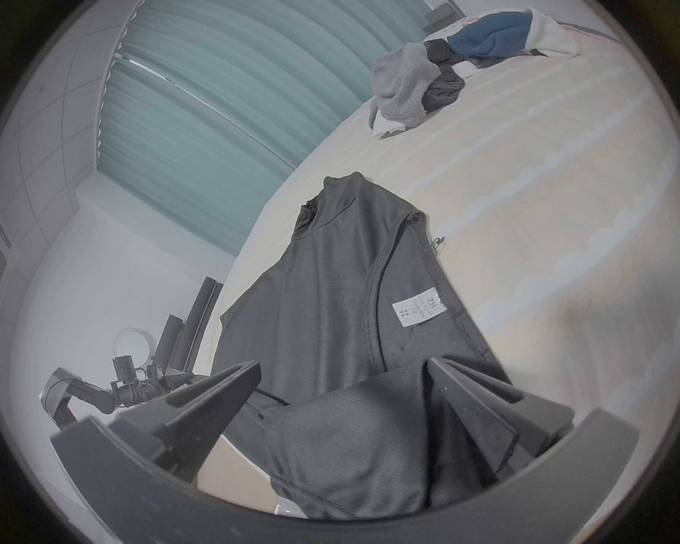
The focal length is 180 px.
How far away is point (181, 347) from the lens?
1490 mm

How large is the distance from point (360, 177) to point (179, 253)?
2576 mm

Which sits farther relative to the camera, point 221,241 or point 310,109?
point 221,241

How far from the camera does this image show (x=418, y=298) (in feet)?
0.40

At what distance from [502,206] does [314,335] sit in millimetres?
198

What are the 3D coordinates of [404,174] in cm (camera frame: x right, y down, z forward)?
(8.3, -12.5, 21.1)

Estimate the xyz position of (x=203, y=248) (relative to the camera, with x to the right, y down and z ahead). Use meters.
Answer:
(-1.820, -0.325, 2.103)

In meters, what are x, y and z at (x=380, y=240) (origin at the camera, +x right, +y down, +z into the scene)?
(0.041, -0.032, 0.177)

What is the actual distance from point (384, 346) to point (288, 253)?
267 millimetres

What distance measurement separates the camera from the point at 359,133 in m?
0.48

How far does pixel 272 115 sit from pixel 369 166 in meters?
1.40

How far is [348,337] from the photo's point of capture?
0.482 feet

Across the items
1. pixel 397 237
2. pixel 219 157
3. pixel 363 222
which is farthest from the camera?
pixel 219 157

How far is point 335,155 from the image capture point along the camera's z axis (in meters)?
0.54

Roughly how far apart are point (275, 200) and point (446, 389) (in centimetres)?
121.8

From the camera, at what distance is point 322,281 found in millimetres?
208

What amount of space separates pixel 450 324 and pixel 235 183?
204.4cm

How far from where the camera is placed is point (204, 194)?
5.323 feet

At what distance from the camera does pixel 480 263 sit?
0.339 ft

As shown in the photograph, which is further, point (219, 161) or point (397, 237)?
point (219, 161)

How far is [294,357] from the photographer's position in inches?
7.25

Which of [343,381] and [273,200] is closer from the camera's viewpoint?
[343,381]

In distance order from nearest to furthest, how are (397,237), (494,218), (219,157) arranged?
(494,218) → (397,237) → (219,157)
